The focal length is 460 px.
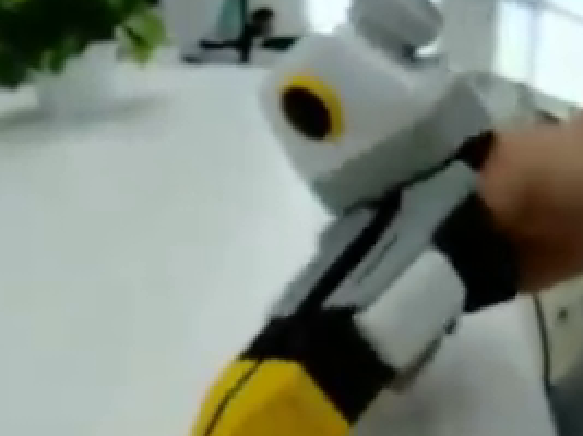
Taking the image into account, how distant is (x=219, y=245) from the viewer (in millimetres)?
313

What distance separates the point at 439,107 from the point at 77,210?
0.970ft

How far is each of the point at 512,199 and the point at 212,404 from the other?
0.131 metres

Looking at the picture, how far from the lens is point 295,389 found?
4.57 inches

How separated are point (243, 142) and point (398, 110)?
438mm

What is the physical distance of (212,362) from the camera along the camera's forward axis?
0.204m

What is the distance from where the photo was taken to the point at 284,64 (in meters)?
0.173

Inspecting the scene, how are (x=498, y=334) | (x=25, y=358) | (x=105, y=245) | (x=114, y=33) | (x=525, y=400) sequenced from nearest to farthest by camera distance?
(x=25, y=358) < (x=525, y=400) < (x=498, y=334) < (x=105, y=245) < (x=114, y=33)

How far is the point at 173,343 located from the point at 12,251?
0.500 feet

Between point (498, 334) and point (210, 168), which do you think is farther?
point (210, 168)

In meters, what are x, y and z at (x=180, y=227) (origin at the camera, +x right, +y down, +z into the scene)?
(-0.081, 0.007, 0.332)

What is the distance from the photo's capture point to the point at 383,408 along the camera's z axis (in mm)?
194

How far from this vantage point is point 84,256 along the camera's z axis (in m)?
0.278

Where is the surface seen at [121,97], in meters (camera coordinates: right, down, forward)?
(-0.328, -0.260, 0.888)

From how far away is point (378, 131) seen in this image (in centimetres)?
16.1

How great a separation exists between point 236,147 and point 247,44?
1.602 metres

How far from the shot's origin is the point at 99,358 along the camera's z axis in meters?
0.193

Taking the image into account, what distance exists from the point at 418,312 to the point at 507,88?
540.7 cm

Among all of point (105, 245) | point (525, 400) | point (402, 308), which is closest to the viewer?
point (402, 308)

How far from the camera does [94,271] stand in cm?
26.2

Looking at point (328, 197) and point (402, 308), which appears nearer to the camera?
point (402, 308)

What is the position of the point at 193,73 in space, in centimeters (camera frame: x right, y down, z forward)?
(-27.2, -45.3, 136.5)

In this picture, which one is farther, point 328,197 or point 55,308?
point 55,308
